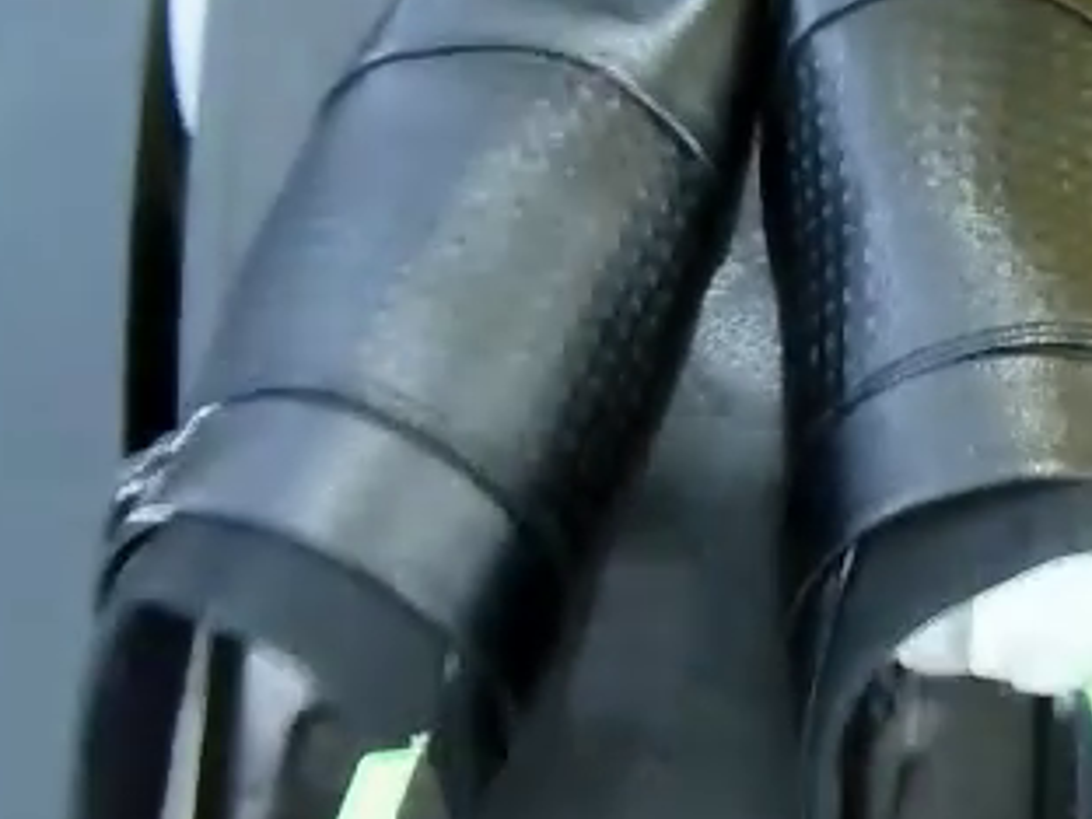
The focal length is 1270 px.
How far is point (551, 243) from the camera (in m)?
0.207
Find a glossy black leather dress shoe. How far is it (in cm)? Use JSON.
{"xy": [355, 551], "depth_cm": 17.2}
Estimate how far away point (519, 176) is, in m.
0.209
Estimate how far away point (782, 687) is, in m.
0.268
